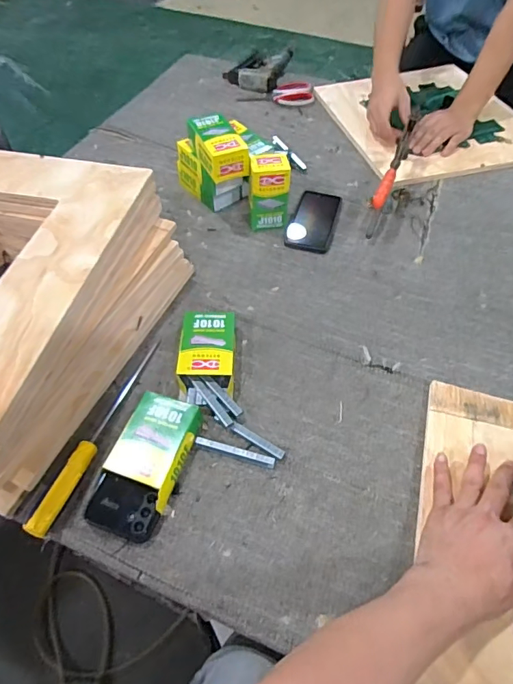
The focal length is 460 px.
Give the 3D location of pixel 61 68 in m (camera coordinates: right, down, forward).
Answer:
(-0.921, -1.296, 2.178)

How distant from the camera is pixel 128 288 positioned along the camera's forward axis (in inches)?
24.66

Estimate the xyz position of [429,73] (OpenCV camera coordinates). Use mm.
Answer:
(439, -682, 1170)

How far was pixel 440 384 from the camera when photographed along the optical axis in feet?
2.018

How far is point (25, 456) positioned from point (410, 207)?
75.2cm

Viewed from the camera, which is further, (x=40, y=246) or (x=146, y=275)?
(x=146, y=275)

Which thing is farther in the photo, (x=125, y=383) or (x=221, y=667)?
(x=125, y=383)

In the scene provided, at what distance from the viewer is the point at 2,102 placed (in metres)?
1.945

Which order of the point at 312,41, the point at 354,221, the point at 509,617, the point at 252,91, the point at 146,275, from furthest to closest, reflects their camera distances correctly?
the point at 312,41 > the point at 252,91 > the point at 354,221 > the point at 146,275 > the point at 509,617

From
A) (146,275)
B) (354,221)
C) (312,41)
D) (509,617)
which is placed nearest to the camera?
(509,617)

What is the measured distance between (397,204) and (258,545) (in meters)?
0.665

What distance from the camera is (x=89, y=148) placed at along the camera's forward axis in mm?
988

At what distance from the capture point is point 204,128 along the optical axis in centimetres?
76.8

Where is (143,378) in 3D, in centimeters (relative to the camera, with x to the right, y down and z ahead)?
(-15.7, 5.1, 63.8)

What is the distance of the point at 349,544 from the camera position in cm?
50.9

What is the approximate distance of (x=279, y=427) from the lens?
1.946ft

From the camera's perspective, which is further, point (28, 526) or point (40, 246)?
point (40, 246)

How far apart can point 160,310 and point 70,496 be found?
0.959 ft

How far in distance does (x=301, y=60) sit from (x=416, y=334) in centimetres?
223.1

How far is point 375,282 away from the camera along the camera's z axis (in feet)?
2.463

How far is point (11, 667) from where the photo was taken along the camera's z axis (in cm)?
87.3

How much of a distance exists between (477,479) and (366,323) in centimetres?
27.3

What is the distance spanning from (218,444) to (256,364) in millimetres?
132
